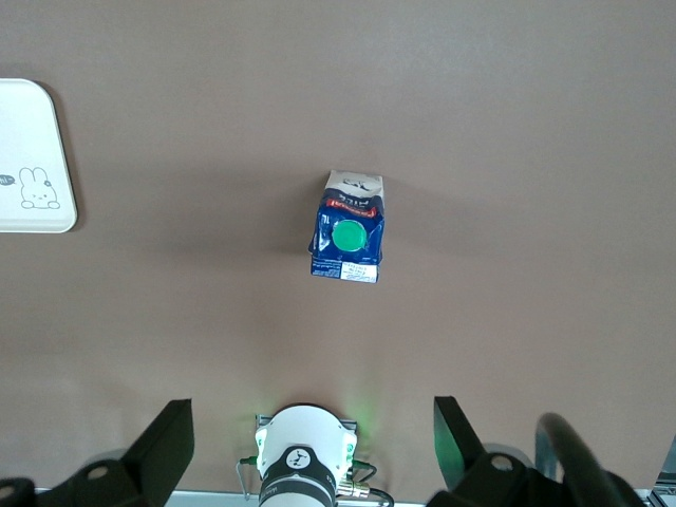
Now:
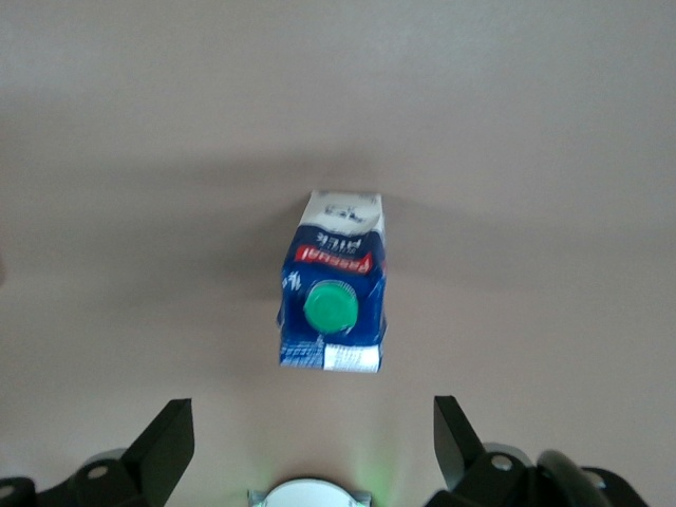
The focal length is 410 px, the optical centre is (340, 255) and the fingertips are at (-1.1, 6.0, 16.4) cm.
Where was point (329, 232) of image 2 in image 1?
[346, 194]
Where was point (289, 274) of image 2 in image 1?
[322, 214]
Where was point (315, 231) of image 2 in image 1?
[337, 192]
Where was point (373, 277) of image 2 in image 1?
[377, 219]
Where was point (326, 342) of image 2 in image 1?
[343, 260]
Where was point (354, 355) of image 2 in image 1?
[360, 271]
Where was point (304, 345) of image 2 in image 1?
[329, 261]
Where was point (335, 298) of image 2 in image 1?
[352, 230]
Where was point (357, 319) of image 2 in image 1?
[365, 245]
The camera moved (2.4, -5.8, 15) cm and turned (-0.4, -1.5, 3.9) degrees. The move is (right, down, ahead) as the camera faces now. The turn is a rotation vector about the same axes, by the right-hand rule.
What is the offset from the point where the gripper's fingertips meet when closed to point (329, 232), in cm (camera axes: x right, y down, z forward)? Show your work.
Same point in image 1: (346, 194)
Lens distortion: small
Corrected for the turn = (346, 194) rotated by (0.4, 1.5, -3.9) degrees = (352, 190)
Disparity in y = 190 - 232 = -42 px
Pixels from centre = 190 - 255 = -65 px
Depth = (focal length · move down - pixels from centre · move ahead) / disparity = (410 · (-5.8) - (-65) · 15) / (-42) = (-2378 - (-975)) / (-42) = -1403 / (-42) = 33.4 cm
Right of the camera = (x - centre x) · depth / focal length = (329 - 340) · 33.4 / 410 = -0.9 cm
Down from the camera = (y - centre y) · depth / focal length = (232 - 255) · 33.4 / 410 = -1.9 cm
Offset = (right, down, depth) - fingertips = (-0.9, -1.9, 33.4) - (-1.1, 6.0, 16.4) = (0.2, -7.9, 17.0) cm
Between the fingers? no
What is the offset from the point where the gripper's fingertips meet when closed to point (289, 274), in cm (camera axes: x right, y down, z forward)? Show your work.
Same point in image 1: (322, 214)
Lens distortion: small
Corrected for the turn = (322, 214) rotated by (0.4, 1.5, -3.9) degrees = (330, 212)
Disparity in y = 212 - 274 = -62 px
Pixels from centre = 212 - 255 = -43 px
Depth = (focal length · move down - pixels from centre · move ahead) / disparity = (410 · (-5.8) - (-43) · 15) / (-62) = (-2378 - (-645)) / (-62) = -1733 / (-62) = 28.0 cm
Right of the camera = (x - centre x) · depth / focal length = (289 - 340) · 28.0 / 410 = -3.5 cm
Down from the camera = (y - centre y) · depth / focal length = (274 - 255) · 28.0 / 410 = 1.3 cm
Offset = (right, down, depth) - fingertips = (-3.5, 1.3, 28.0) - (-1.1, 6.0, 16.4) = (-2.4, -4.7, 11.6) cm
Between the fingers? no
